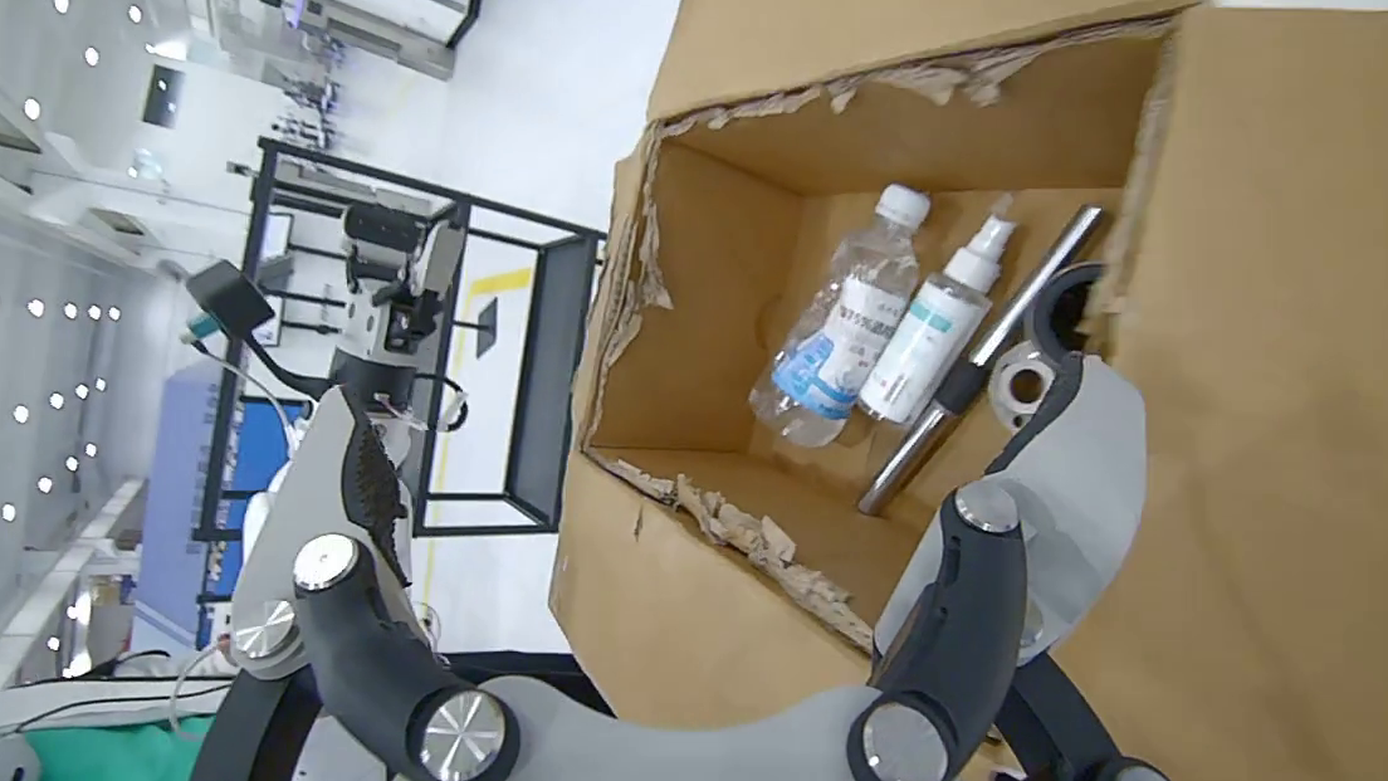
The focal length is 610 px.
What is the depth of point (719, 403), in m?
0.47
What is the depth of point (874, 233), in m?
0.41
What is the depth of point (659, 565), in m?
0.33
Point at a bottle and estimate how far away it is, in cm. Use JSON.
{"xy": [804, 398], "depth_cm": 39.9}
